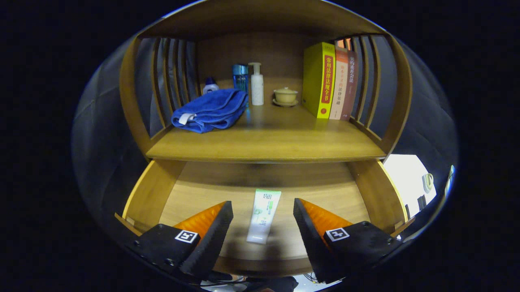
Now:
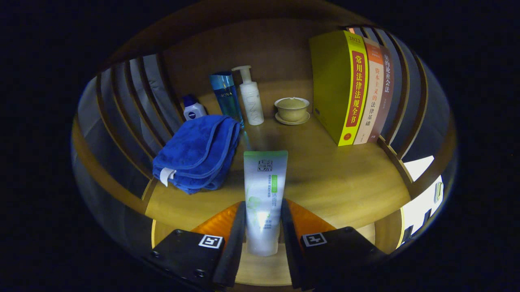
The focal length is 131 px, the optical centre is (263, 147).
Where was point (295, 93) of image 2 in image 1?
[289, 86]
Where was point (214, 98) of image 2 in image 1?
[231, 82]
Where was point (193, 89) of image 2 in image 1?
[214, 74]
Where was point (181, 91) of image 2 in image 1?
[206, 73]
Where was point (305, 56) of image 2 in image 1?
[299, 63]
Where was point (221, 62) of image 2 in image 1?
[242, 60]
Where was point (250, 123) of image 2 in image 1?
[253, 103]
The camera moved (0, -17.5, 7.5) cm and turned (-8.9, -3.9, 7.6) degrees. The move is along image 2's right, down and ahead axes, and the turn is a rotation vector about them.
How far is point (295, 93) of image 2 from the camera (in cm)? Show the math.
Match in image 1: (289, 86)
Lens distortion: too large to triangulate
Depth by eye ≈ 31.7 cm
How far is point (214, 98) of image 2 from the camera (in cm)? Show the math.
Match in image 1: (231, 82)
Lens distortion: too large to triangulate
Depth by eye ≈ 33.1 cm
